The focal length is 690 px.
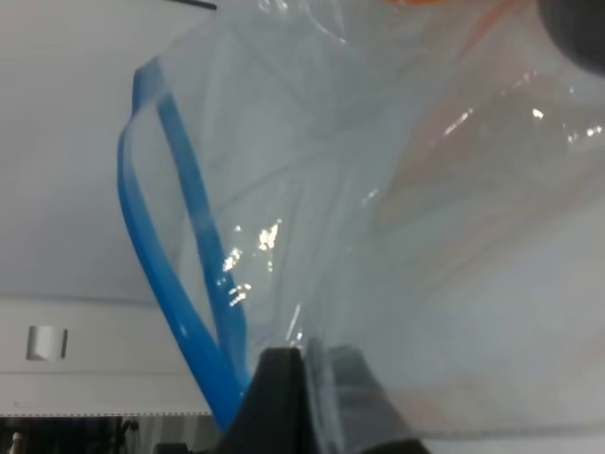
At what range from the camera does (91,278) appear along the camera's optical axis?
796mm

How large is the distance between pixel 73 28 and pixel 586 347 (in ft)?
1.89

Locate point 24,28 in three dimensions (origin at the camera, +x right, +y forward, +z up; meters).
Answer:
(-0.264, 0.658, 0.189)

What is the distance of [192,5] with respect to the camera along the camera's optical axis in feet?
2.26

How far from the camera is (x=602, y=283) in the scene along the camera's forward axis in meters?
0.26

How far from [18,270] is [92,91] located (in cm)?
22.2

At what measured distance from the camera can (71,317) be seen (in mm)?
863

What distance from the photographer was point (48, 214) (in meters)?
0.75

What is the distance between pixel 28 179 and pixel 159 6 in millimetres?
227

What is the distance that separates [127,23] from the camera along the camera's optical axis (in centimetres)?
68.2

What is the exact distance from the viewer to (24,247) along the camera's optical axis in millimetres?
757

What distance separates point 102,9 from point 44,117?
125 mm

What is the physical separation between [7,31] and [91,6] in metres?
0.08

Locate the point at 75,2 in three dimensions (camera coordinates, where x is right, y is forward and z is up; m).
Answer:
(-0.217, 0.660, 0.214)

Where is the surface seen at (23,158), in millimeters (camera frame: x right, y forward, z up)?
(-288, 714, 71)

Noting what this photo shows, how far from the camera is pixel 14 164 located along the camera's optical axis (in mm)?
714

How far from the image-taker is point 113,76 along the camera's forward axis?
0.70 meters

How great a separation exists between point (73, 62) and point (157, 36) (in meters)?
0.09
